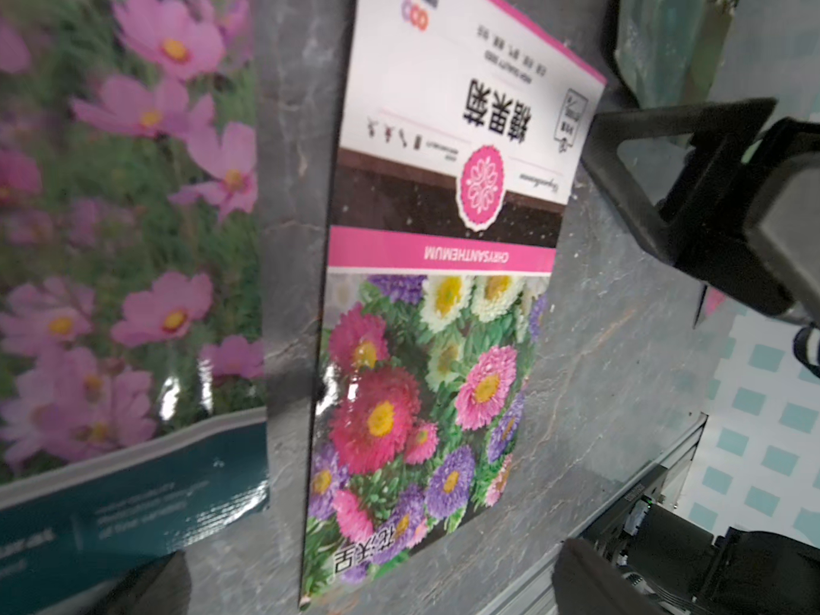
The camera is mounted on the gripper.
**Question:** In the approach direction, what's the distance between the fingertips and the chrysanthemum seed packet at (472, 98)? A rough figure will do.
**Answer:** 3 inches

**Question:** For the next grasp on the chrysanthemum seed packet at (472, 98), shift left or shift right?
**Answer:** Right

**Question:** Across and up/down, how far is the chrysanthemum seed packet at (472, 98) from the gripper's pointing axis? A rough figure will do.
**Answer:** Right: 1 inch; up: 4 inches

